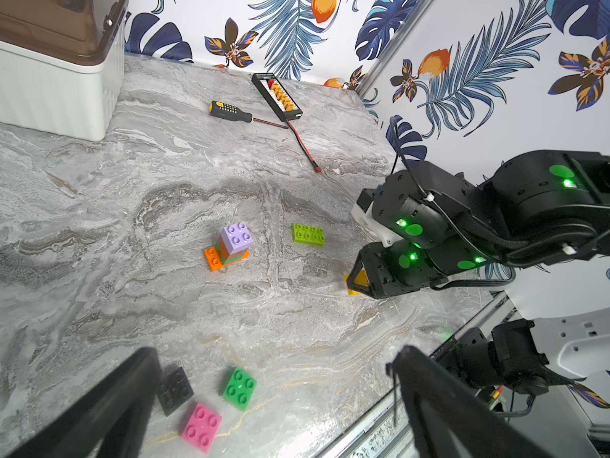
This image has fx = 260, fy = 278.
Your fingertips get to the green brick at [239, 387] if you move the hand 4.7cm to the left, 22.0cm down and 12.4cm forward.
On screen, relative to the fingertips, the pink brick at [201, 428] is lower.
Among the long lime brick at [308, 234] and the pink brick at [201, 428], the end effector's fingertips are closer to the pink brick.
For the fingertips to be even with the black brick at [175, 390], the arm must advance 10.6cm.
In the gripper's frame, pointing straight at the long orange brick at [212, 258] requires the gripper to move down.
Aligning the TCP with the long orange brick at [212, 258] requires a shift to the left.
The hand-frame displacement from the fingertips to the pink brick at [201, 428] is 8.3cm to the left, 22.5cm down and 8.7cm forward.
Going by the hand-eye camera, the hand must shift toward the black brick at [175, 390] down.
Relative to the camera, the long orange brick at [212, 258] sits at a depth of 37.8cm.
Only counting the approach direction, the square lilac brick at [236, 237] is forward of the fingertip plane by 23.6cm.
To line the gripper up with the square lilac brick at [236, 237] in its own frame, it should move 5.8cm to the left and 9.2cm down.
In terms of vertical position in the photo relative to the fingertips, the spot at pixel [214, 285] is further up.
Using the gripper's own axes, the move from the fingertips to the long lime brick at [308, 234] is 5.4cm to the right, 15.2cm down and 34.7cm forward.
